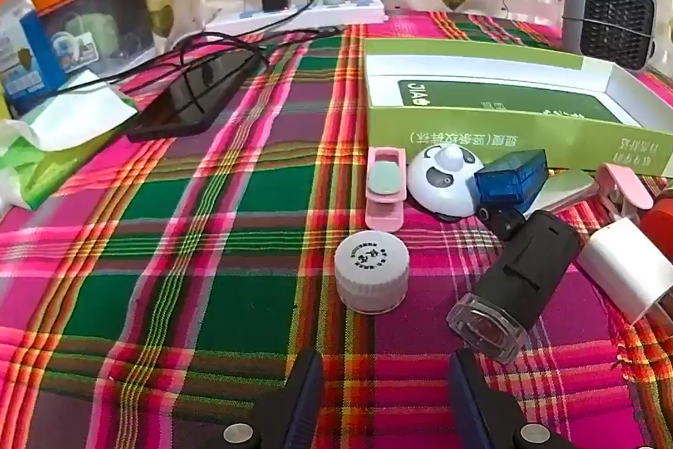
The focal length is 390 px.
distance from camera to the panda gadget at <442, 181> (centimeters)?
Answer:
17.2 centimeters.
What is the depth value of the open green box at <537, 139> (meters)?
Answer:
0.194 meters.
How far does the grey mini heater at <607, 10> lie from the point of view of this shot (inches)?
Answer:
12.0 inches.
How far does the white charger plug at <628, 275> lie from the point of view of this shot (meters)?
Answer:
0.132 meters.
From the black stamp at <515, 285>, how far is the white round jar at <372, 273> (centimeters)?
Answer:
4.9 centimeters.
